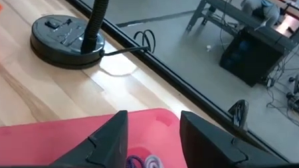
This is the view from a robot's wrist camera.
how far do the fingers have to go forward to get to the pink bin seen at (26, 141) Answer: Still 2.7 inches.
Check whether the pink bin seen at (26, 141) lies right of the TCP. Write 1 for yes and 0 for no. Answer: 0
